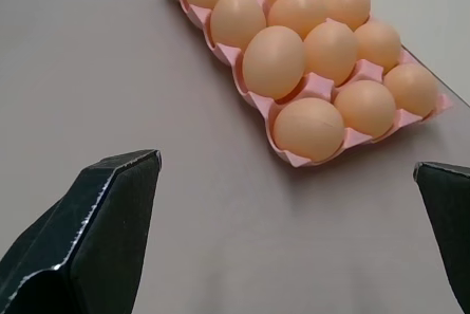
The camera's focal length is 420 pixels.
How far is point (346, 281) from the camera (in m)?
0.23
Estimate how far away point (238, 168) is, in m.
0.28
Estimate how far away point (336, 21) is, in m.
0.33
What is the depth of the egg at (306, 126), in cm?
25.8
